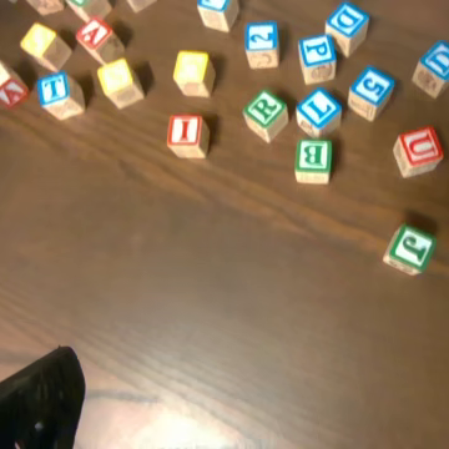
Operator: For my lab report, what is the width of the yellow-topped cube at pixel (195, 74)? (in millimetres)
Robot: Roughly 38 millimeters.
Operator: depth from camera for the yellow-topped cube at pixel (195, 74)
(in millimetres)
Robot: It's roughly 381 millimeters from the lens.
